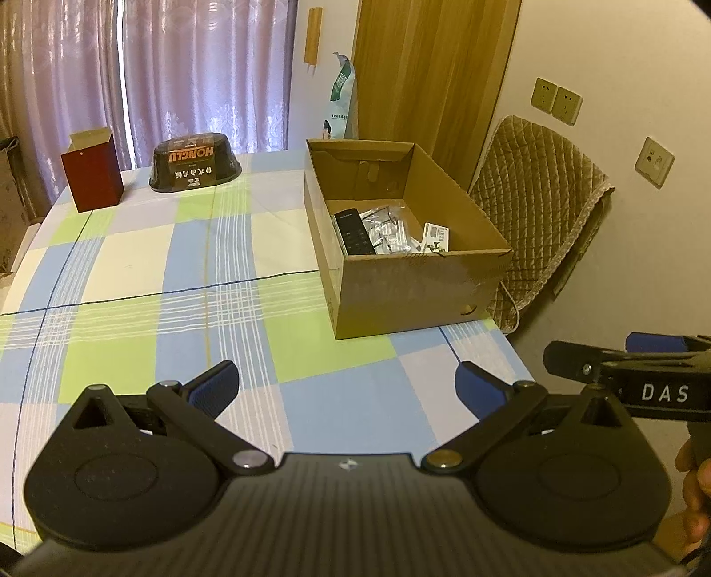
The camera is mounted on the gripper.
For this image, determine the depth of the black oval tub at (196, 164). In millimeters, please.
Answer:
I'd estimate 598 millimeters.
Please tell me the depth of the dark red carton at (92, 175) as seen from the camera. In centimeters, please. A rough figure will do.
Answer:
Maybe 49 centimeters.
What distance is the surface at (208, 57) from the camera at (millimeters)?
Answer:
1142 millimeters from the camera.
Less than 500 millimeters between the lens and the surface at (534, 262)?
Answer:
no
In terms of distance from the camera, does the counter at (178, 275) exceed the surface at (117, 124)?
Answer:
no
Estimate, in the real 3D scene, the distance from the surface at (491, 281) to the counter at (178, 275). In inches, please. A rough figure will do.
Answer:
~17 inches
